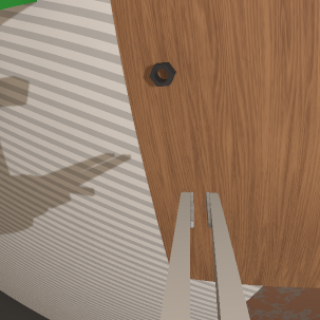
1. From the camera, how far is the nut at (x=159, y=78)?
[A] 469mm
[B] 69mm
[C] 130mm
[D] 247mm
[D] 247mm
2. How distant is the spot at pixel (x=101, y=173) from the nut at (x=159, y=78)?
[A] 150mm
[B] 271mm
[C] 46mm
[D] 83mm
[A] 150mm
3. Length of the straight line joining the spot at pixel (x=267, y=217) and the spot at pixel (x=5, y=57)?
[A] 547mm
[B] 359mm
[B] 359mm
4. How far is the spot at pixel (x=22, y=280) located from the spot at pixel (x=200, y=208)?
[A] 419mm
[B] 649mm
[B] 649mm
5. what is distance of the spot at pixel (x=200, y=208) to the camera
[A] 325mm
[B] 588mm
[A] 325mm
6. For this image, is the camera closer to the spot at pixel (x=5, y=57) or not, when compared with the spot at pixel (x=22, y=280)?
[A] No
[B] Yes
[B] Yes
